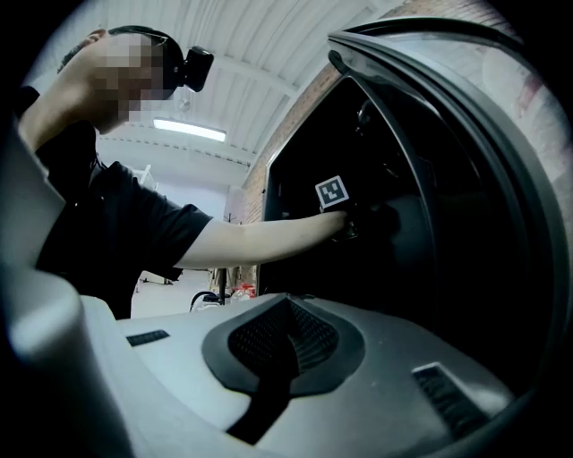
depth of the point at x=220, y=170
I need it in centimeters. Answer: The camera is 265.2 centimeters from the point at x=220, y=170.
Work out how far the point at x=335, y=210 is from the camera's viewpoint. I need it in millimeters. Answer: 327 millimeters, roughly.
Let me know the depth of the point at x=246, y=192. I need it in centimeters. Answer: Somewhere near 252.1 centimeters.
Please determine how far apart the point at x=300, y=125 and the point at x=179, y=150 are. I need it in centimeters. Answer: Somewhere around 333.3 centimeters.
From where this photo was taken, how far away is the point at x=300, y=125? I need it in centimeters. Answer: It's roughly 26.2 centimeters from the lens.
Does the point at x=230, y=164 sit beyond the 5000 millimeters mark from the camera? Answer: no
